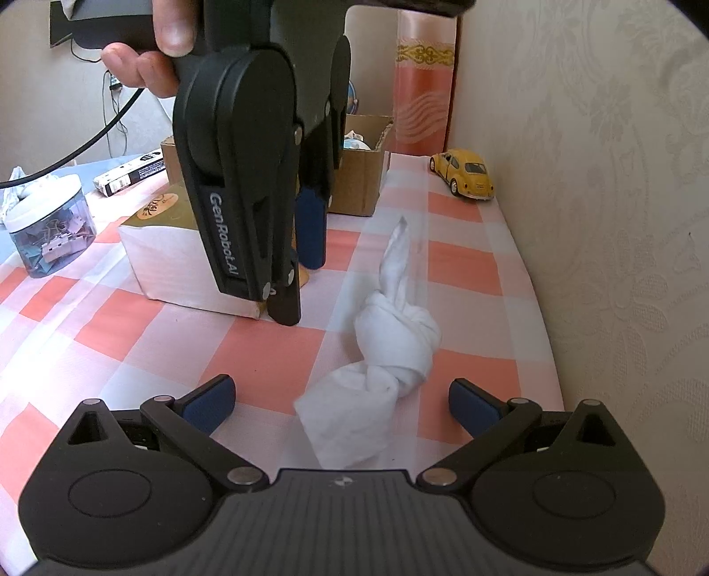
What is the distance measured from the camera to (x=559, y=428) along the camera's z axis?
75mm

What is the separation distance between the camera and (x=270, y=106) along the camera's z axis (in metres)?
0.079

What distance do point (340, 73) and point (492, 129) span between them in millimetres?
325

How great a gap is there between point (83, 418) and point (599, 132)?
0.271 metres

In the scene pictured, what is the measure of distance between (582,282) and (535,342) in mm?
47

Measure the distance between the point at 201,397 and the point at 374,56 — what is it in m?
1.255

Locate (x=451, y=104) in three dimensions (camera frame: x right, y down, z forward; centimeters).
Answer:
(27.3, -51.8, 71.2)

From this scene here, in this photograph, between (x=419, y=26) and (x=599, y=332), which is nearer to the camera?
(x=599, y=332)

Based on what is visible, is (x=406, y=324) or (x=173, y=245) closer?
(x=406, y=324)

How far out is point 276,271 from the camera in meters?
0.135

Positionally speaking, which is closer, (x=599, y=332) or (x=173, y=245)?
(x=599, y=332)

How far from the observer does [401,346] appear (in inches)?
4.94

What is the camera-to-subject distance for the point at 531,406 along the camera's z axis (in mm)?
82

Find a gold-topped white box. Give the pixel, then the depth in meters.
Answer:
[177, 270], 0.174 meters

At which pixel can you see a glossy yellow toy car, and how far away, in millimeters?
(463, 173), 324 millimeters

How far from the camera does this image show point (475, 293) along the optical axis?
0.211 meters

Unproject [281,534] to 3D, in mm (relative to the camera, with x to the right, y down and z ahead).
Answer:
(-10, 36, 41)

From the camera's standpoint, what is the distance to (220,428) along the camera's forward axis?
0.446 ft

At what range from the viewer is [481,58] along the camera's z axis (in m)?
0.409
